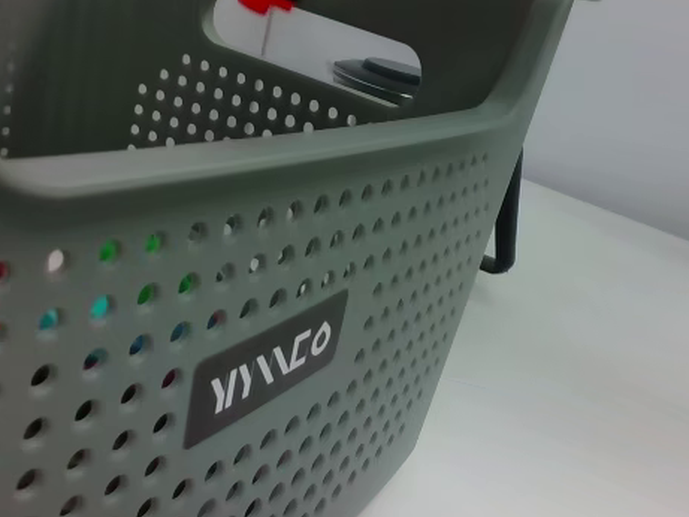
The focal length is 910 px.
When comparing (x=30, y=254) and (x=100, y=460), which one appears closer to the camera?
(x=30, y=254)

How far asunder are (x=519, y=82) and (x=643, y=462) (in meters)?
0.229

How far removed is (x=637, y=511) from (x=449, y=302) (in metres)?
0.143

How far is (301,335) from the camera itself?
0.698 ft

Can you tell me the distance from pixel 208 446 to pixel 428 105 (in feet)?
0.694

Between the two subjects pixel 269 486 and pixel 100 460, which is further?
pixel 269 486

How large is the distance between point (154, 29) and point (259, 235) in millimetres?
274

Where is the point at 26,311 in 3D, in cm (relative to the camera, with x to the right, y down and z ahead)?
(-4.8, 0.8, 13.9)

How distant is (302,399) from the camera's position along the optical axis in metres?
0.228

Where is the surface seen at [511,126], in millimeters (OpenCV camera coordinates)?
(55, -43, 299)

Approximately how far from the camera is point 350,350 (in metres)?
0.243

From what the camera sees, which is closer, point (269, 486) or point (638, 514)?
point (269, 486)

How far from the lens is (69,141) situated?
44.4 centimetres

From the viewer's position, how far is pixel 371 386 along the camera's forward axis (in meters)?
0.269

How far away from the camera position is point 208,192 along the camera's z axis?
157 mm

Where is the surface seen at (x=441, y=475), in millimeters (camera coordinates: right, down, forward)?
(40, 89, 372)

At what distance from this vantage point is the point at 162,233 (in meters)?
0.157

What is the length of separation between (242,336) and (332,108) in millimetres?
222

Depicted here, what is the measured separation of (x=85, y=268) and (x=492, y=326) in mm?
407

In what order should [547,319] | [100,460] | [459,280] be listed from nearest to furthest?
[100,460]
[459,280]
[547,319]

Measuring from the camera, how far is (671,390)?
50.7 cm

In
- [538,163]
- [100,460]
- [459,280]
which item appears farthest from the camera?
[538,163]

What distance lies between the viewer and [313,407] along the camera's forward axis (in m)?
0.235
